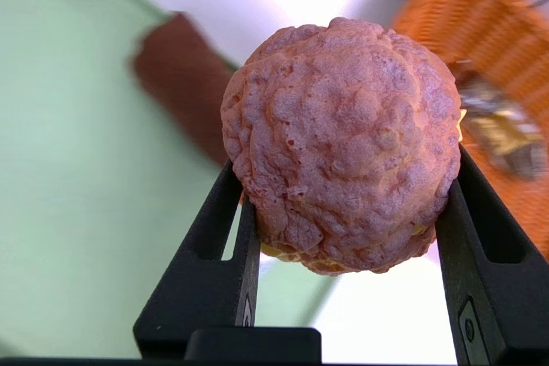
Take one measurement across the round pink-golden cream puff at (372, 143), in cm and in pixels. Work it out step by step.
Real size: about 5.7 cm
Endpoints: (227, 154), (457, 138)
Size in the image = sqrt((457 - 227)^2 + (154 - 138)^2) = 231 px
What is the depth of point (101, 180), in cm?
29.4
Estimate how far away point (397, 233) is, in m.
0.091
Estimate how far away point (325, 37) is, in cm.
9.1
